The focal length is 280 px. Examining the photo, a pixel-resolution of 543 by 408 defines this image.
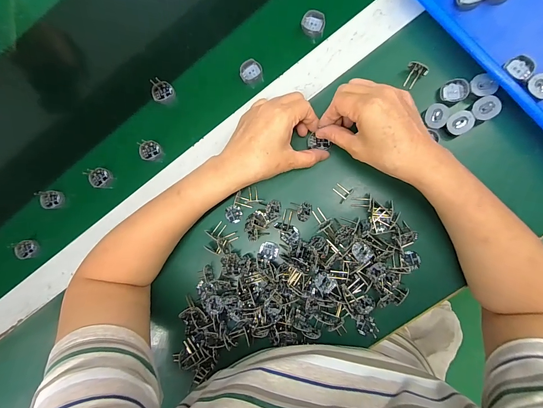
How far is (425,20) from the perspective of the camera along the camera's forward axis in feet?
1.116

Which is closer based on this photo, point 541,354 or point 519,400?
point 519,400

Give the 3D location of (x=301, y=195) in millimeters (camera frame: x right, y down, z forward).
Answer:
(39, -11, 363)

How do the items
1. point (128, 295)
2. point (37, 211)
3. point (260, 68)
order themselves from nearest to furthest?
1. point (128, 295)
2. point (260, 68)
3. point (37, 211)

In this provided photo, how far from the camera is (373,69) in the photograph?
0.353 m

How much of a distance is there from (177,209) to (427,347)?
0.437 metres

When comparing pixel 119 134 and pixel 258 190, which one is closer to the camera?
pixel 258 190

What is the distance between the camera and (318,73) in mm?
364

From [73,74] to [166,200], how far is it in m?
0.914

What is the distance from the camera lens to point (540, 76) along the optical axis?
1.023 ft

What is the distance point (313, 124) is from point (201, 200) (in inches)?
6.28

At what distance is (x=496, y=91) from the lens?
320 mm

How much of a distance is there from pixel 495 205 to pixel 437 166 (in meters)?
0.071

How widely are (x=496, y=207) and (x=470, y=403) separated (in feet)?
0.593

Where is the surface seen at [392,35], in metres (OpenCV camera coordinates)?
(0.147, -0.204, 0.349)

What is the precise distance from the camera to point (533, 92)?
12.45 inches

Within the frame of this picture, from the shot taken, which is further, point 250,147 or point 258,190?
point 258,190

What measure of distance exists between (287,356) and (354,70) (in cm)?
34.9

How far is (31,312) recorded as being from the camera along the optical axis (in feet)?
1.335

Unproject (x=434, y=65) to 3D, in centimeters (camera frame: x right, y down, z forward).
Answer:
(19.4, -16.5, 34.3)

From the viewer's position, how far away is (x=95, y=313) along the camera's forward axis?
306mm

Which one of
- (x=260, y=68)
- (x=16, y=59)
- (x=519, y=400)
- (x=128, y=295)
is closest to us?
(x=519, y=400)

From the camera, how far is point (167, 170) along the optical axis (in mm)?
389
